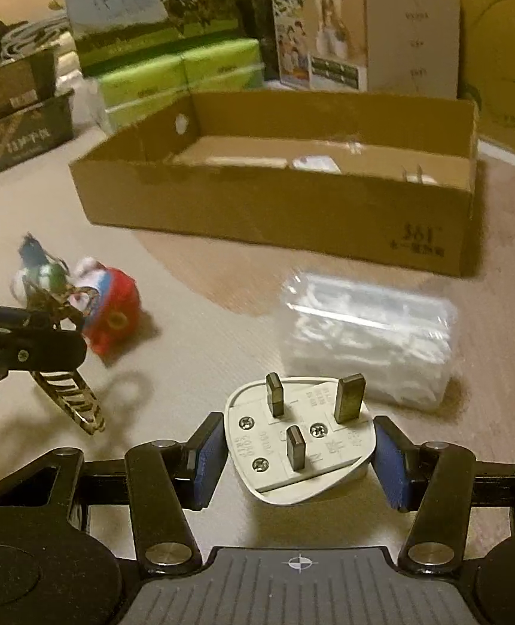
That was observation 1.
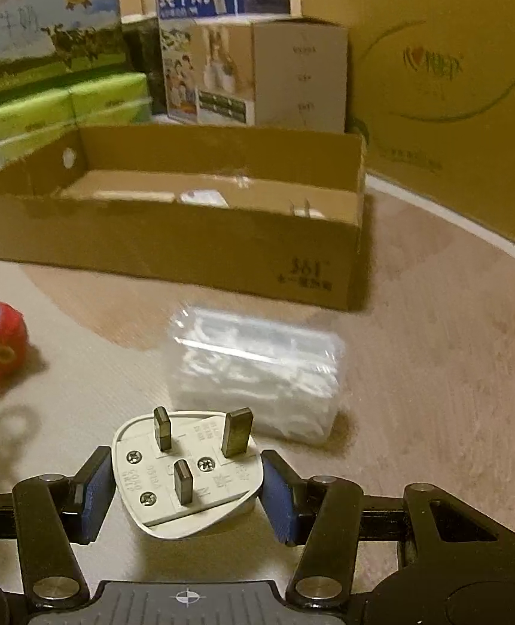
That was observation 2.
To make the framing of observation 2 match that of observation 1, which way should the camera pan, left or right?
left
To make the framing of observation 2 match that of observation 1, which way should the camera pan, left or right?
left
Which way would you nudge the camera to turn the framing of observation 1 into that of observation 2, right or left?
right
